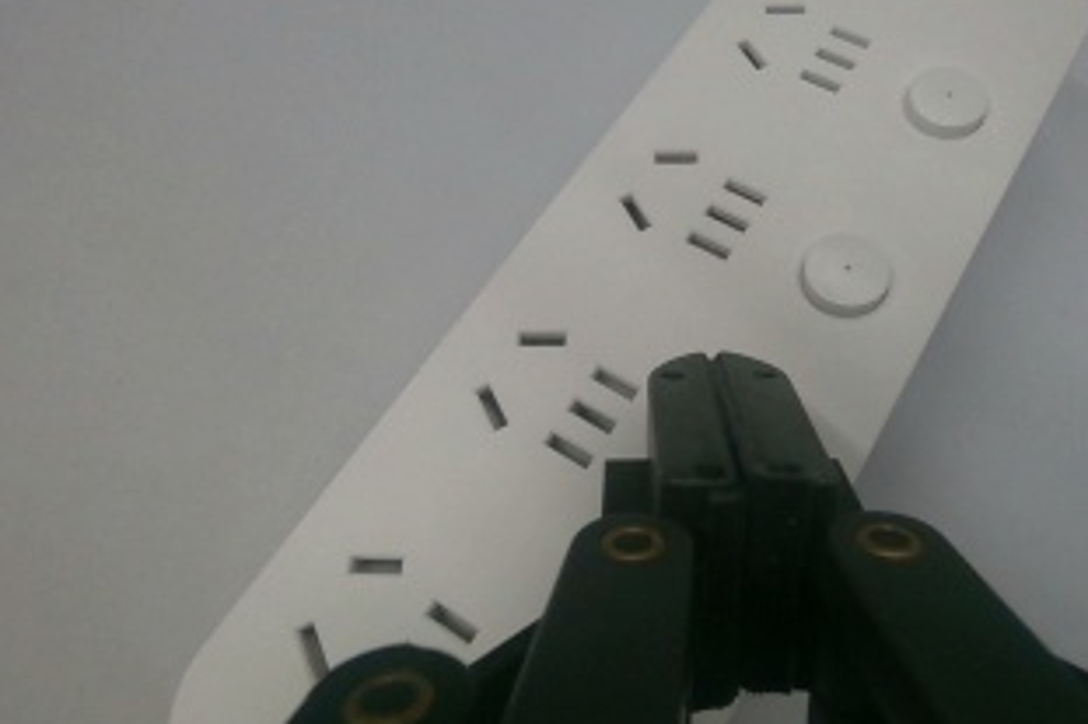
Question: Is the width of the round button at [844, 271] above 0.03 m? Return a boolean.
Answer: False

